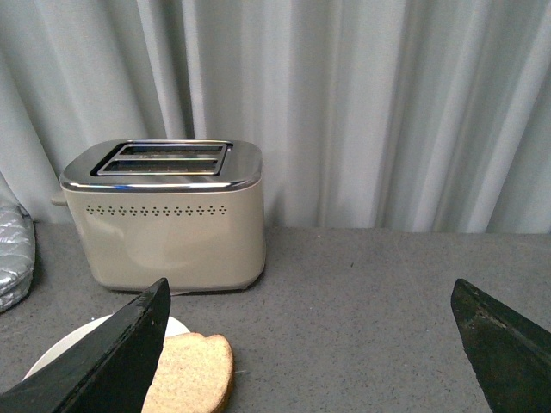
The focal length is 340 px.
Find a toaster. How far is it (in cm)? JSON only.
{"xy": [170, 210], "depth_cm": 40.7}
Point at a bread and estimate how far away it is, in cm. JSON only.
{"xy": [194, 374], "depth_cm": 34.7}
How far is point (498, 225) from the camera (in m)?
0.653
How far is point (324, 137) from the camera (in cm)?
60.8
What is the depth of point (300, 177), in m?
0.619
